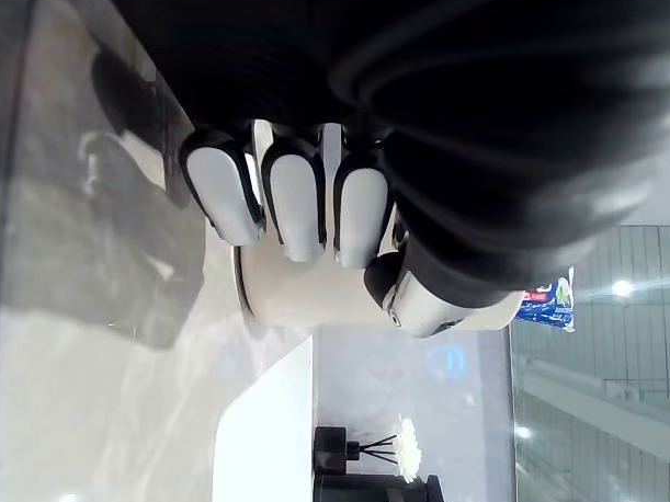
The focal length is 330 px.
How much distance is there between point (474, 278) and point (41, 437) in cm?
8.7

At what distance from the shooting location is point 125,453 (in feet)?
0.280

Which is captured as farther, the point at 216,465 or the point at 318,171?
the point at 216,465

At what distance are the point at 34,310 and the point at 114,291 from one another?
2.1 cm

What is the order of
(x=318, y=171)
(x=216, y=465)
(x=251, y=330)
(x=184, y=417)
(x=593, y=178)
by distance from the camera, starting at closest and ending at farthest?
(x=593, y=178), (x=318, y=171), (x=184, y=417), (x=216, y=465), (x=251, y=330)

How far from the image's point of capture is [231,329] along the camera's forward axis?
0.155 meters

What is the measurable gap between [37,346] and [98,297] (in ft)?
0.056

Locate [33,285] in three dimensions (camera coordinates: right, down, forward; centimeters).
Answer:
(-5.6, 0.7, 6.2)

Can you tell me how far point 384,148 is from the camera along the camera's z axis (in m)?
0.066

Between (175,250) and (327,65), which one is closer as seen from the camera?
(327,65)

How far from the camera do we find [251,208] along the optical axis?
10.3 cm

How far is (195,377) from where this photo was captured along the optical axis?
0.400 feet

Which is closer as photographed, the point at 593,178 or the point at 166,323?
the point at 593,178

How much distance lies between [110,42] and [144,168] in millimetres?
30

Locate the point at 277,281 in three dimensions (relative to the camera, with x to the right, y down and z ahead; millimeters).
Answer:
(-27, 15, 160)

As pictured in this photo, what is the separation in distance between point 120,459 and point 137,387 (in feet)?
0.056

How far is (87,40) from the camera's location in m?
0.074

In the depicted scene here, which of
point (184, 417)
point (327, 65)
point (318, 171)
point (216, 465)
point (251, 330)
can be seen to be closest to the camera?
point (327, 65)

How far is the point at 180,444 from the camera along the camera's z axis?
0.111 meters

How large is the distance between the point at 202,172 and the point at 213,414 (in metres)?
0.100

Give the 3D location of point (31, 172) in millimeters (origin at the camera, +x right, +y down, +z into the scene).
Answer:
(-56, -14, 62)

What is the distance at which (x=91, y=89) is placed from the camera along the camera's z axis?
0.075 metres

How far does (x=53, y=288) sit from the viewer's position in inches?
2.62
